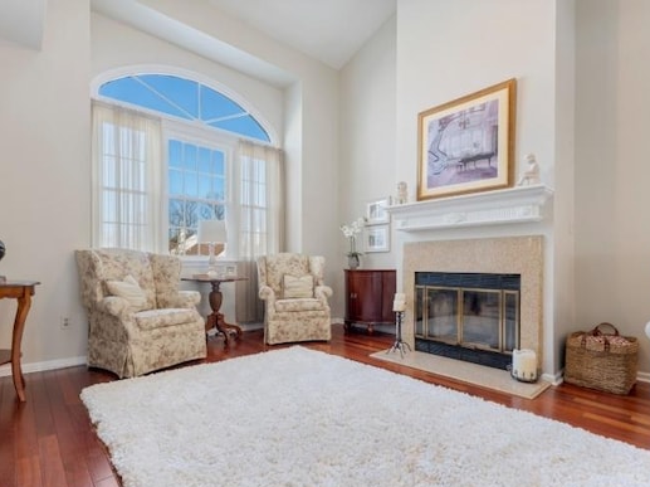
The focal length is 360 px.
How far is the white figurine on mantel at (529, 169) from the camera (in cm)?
283.4
